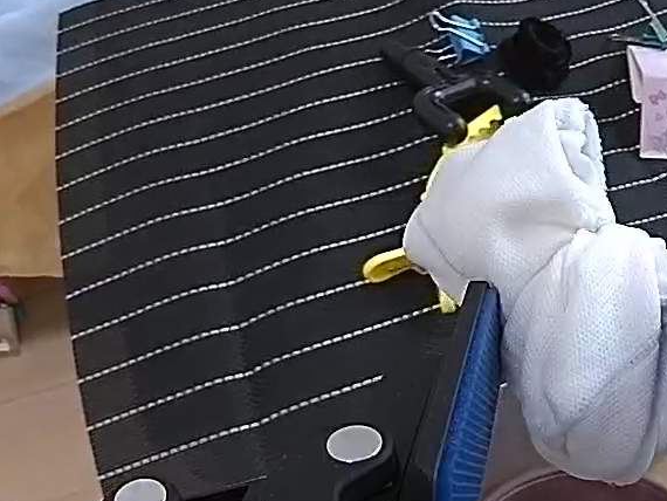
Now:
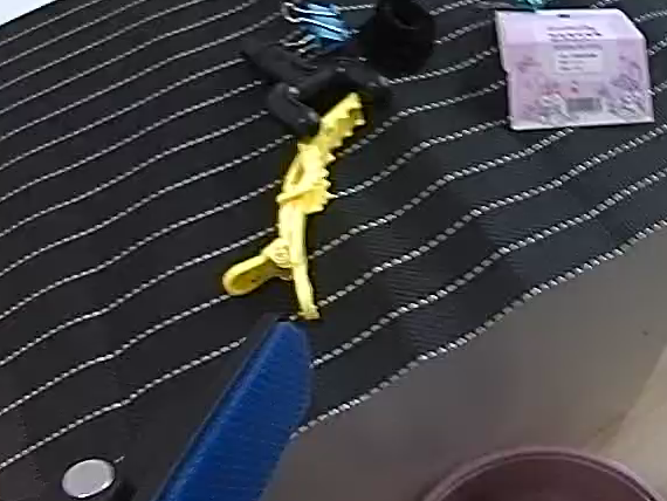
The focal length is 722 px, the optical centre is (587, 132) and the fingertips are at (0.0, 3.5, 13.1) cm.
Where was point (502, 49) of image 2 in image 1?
[633, 81]
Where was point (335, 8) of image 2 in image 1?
[475, 22]
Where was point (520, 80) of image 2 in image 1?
[651, 111]
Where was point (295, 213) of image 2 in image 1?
[440, 212]
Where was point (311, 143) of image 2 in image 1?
[456, 147]
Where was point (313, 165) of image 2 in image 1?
[457, 168]
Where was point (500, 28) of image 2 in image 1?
[632, 61]
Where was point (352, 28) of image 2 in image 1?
[492, 43]
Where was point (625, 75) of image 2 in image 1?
out of view
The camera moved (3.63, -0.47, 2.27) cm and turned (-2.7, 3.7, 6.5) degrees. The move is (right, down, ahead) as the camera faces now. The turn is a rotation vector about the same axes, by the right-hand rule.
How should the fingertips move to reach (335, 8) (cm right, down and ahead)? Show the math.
Match in image 1: (475, 22)
Lens distortion: too large to triangulate
Estimated depth ≈ 33.4 cm
Right of the camera ≈ -12.4 cm
Down from the camera ≈ -6.1 cm
Offset = (right, down, depth) − fingertips = (-12.4, -6.1, 33.4) − (0.0, 3.5, 13.1) = (-12.4, -9.6, 20.3) cm
Is that point where the fingertips would close? no
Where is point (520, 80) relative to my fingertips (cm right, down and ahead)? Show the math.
Match in image 1: (651, 111)
Lens distortion: small
With the camera's turn undone = (651, 111) rotated by (2.7, -3.7, -6.5) degrees = (600, 73)
Shift in x = 600 − 520 = 80 px
Pixels from centre = 600 − 587 = 13 px
Depth = (focal length × move right − pixels from centre × move ahead) ÷ shift = (722 × 3.63 − 13 × 2.27) ÷ 80 = (2620.86 − 29.51) ÷ 80 = 2591.35 ÷ 80 = 32.4 cm
Right of the camera = (x − centre x) × depth ÷ focal length = (520 − 587) × 32.4 ÷ 722 = -3.0 cm
Down from the camera = (y − centre y) × depth ÷ focal length = (80 − 132) × 32.4 ÷ 722 = -2.3 cm
Offset = (right, down, depth) − fingertips = (-3.0, -2.3, 32.4) − (0.0, 3.5, 13.1) = (-3.0, -5.8, 19.3) cm
Is that point where the fingertips would close? no
